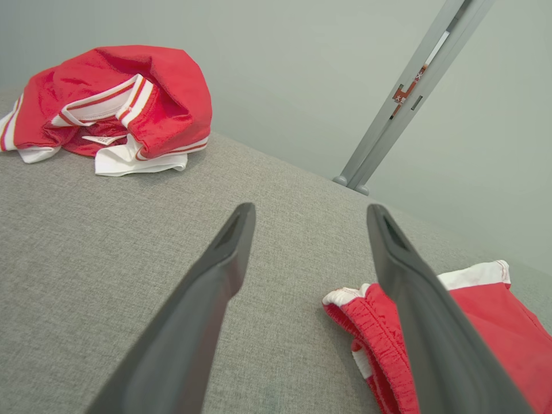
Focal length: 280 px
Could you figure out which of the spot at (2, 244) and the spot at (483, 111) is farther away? the spot at (483, 111)
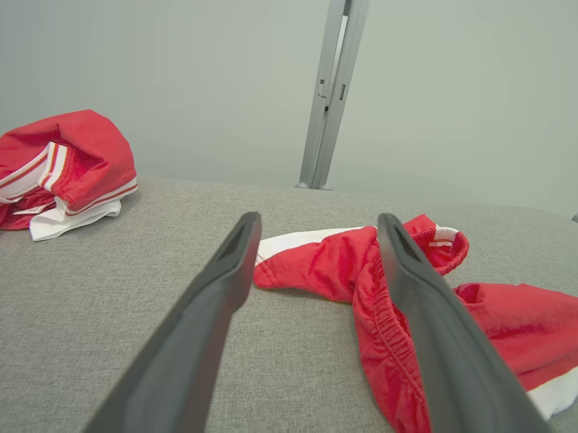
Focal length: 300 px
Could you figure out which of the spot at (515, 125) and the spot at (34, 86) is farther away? the spot at (515, 125)
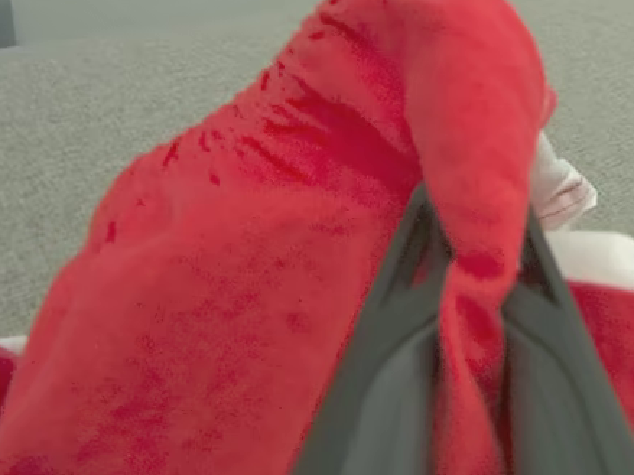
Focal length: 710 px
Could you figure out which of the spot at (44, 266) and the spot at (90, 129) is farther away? the spot at (90, 129)
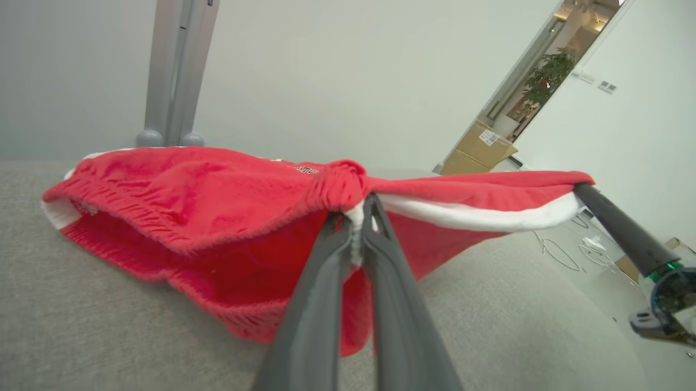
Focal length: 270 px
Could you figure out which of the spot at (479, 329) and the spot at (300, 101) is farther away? the spot at (300, 101)
